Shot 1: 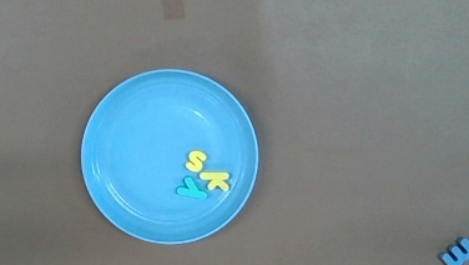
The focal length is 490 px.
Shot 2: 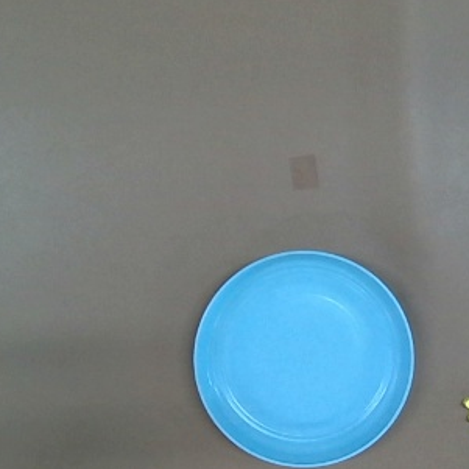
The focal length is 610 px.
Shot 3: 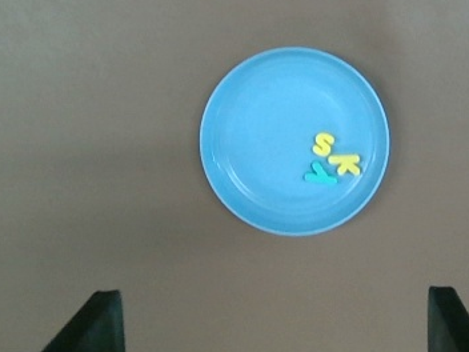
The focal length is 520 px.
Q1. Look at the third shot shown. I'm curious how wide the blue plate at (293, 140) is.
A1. approximately 19.8 centimeters

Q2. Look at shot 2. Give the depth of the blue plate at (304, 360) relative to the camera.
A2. approximately 55.9 centimeters

